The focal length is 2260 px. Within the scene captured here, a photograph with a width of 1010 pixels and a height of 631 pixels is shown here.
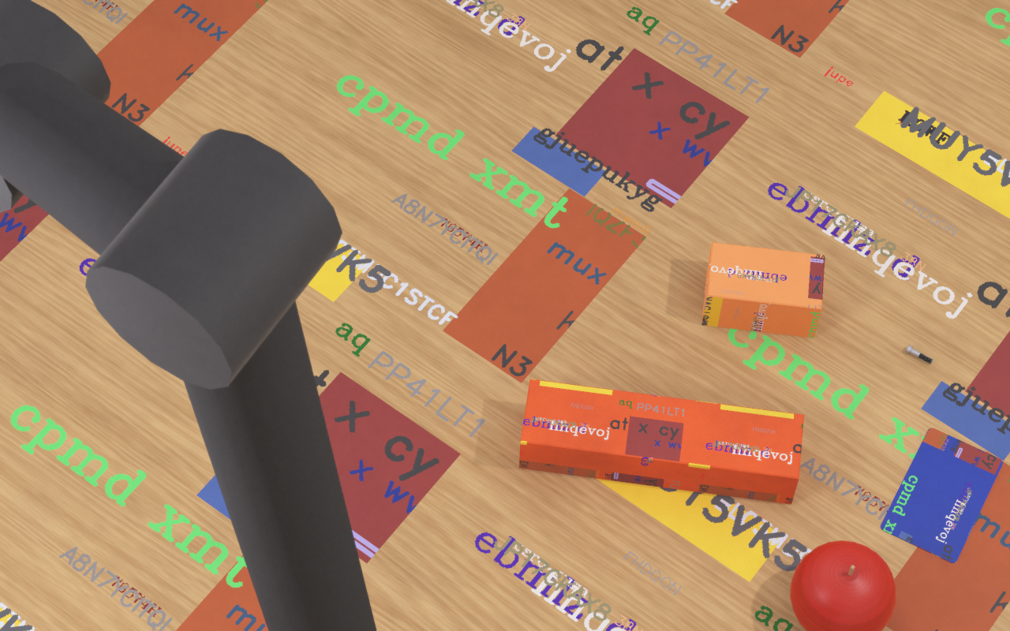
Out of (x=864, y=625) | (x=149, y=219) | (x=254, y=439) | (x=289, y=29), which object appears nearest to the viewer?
(x=149, y=219)

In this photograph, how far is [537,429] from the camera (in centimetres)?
147.4

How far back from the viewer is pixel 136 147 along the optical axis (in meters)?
0.852

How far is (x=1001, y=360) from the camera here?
5.094 feet

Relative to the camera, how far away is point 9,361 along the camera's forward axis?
1.538m

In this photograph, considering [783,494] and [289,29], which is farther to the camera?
[289,29]

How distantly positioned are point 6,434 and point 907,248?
636 millimetres

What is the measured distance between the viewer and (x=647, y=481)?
1494 mm

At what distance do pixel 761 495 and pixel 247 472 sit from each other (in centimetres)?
65.2

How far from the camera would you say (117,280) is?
2.574 feet

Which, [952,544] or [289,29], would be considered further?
[289,29]

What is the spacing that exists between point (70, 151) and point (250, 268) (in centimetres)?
12.2

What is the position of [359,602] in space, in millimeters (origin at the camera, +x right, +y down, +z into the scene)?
(-66, 131, 1031)

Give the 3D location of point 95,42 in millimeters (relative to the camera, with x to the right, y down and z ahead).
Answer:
(-303, -202, 1675)

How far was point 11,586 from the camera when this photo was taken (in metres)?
1.455

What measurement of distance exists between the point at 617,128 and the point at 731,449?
29.2cm

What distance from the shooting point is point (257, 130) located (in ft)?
5.373
